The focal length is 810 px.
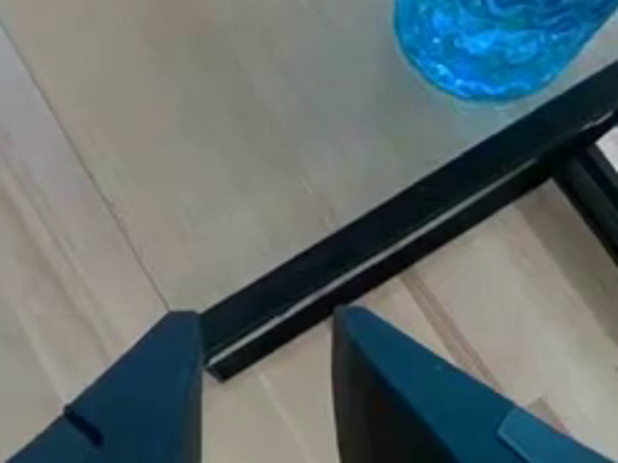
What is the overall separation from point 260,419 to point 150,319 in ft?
0.243

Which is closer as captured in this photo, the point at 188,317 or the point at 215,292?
the point at 188,317

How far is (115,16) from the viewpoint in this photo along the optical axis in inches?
11.39

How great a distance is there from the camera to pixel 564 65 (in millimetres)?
272

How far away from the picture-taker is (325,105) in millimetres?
287

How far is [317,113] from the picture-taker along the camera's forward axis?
286 millimetres

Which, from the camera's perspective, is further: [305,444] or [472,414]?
[305,444]

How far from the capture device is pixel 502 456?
70mm

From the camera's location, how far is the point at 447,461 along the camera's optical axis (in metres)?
0.071

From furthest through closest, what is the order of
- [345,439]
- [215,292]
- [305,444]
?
[305,444]
[215,292]
[345,439]

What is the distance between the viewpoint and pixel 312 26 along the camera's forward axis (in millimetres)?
293

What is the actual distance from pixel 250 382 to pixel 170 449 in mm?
347

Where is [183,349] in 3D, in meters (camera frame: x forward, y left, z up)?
(0.090, 0.014, -0.013)

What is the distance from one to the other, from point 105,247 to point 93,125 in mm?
148

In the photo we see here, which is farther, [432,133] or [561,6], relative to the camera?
[432,133]

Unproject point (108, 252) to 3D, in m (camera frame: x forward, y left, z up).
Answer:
(0.417, 0.106, -0.011)

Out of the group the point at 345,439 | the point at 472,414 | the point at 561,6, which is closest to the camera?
the point at 472,414

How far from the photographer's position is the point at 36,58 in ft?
0.932

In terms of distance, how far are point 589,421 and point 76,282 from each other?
0.862 ft

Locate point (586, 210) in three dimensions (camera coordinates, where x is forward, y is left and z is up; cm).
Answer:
(43.6, -13.8, 1.1)

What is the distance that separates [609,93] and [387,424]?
202mm

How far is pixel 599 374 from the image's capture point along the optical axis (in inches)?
16.61
